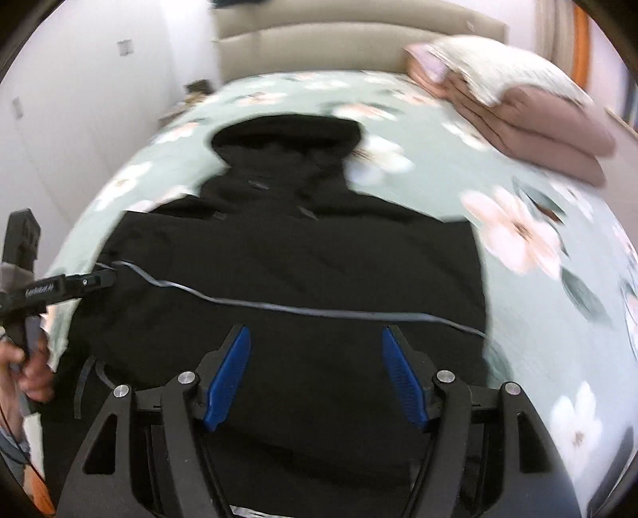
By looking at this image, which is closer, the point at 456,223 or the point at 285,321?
the point at 285,321

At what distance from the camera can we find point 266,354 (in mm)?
187

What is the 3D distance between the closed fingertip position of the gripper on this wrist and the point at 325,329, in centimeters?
7.1

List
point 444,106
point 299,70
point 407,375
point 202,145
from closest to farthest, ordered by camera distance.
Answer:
1. point 407,375
2. point 202,145
3. point 444,106
4. point 299,70

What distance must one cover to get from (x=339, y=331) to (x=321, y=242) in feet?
0.324

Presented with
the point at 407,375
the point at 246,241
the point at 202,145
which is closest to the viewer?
the point at 407,375

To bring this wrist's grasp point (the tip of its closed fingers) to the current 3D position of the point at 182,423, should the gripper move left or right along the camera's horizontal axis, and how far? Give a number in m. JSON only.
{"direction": "left", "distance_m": 0.037}

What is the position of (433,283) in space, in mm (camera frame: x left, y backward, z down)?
(-108, -214, 18)

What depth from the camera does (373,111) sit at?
58.0 cm

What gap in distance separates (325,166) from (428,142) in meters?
0.296

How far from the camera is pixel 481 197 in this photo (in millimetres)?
331

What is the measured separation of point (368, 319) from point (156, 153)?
68.5cm

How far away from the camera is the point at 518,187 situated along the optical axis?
0.357 meters

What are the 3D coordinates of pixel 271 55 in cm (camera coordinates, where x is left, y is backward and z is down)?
(28.5, -109.3, -128.5)

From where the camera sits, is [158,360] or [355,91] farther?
[355,91]

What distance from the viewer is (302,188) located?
0.306m

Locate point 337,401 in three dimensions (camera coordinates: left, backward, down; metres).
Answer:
(-0.014, -0.162, 0.100)

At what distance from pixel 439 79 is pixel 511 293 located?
951mm

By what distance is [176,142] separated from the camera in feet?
1.824

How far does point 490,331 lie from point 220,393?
0.242 metres

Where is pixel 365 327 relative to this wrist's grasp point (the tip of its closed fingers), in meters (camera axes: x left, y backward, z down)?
(-0.038, -0.068, 0.015)

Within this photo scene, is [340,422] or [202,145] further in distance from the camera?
[202,145]

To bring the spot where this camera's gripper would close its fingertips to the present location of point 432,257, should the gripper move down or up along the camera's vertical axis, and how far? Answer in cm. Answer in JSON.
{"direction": "up", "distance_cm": 4.4}

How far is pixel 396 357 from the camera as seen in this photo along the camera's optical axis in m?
0.090

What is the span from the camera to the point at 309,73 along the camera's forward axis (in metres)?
1.074

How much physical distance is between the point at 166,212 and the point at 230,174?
4.33 inches

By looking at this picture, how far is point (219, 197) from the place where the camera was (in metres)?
0.312
